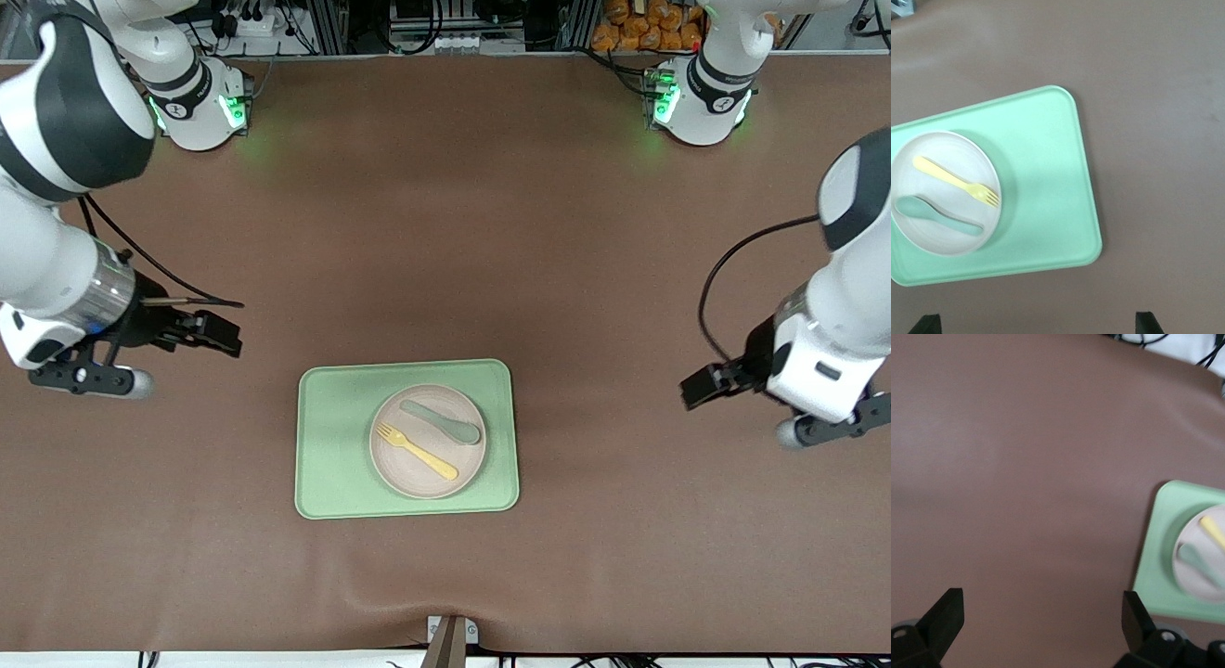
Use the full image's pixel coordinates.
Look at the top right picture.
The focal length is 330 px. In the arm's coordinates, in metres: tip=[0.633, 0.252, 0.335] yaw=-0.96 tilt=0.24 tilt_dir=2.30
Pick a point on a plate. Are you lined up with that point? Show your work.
Plate: at (927, 235)
Going straight down, the gripper lands at: (1104, 206)
Error right in the image ≈ -0.287 m
Error up in the image ≈ -0.051 m
Image right, in the arm's axes = (cos(yaw), sin(yaw)) = (cos(-0.96), sin(-0.96)) = (0.574, -0.819)
Image up, in the arm's axes = (-sin(yaw), cos(yaw)) = (0.819, 0.574)
Move = error right * image right + error up * image up = -0.287 * (0.574, -0.819) + (-0.051) * (0.819, 0.574) = (-0.207, 0.206) m
Target = tip + move = (0.633, 0.252) + (-0.207, 0.206) = (0.426, 0.458) m
Length of the move = sqrt((-0.207)^2 + 0.206^2) = 0.292 m
Lined up (within 0.02 m)? 0.292 >= 0.02, so no
